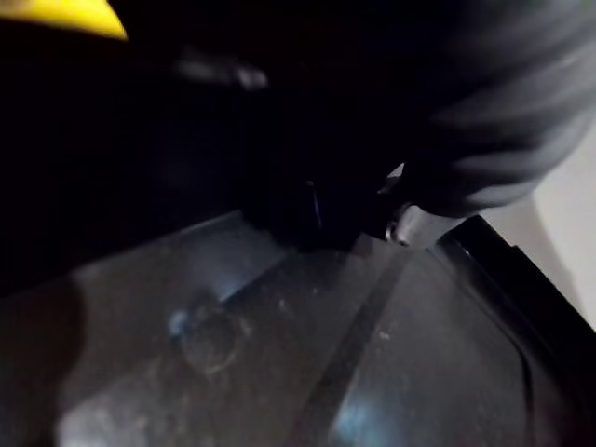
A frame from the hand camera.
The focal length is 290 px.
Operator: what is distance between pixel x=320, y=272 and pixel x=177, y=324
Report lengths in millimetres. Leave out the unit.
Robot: 50
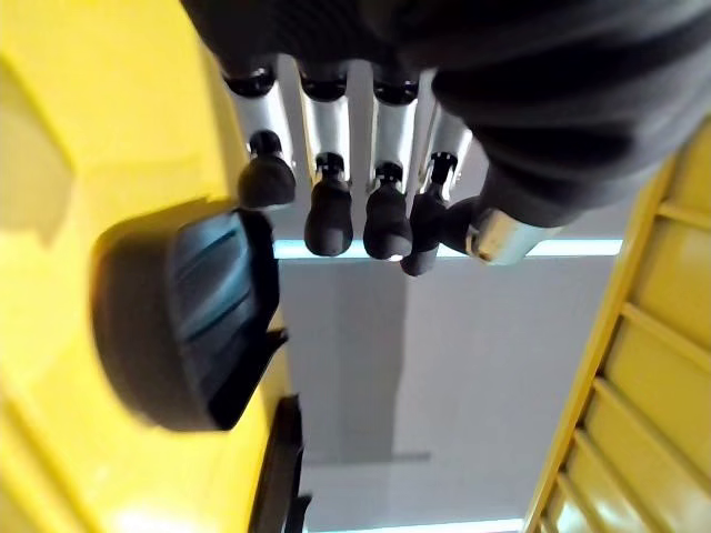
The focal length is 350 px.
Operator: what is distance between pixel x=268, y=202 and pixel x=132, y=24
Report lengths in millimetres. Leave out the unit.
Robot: 167
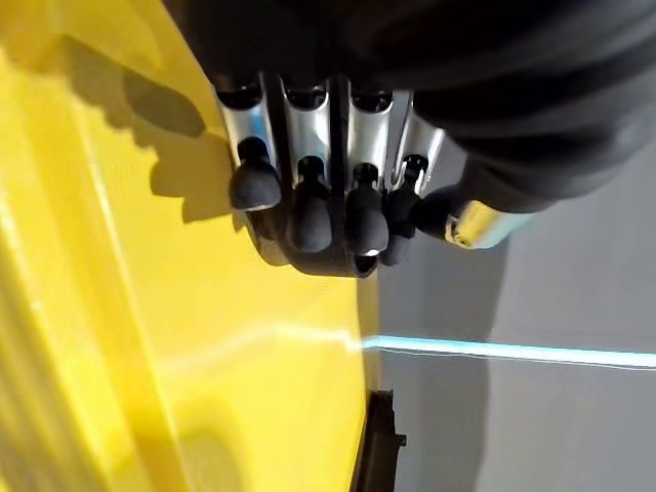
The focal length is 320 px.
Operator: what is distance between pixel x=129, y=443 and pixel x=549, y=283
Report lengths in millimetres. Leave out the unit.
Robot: 846
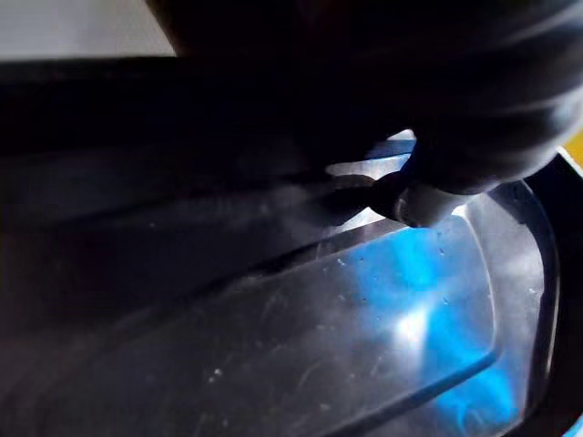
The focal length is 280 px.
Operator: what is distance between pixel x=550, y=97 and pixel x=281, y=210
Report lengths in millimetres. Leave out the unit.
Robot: 76
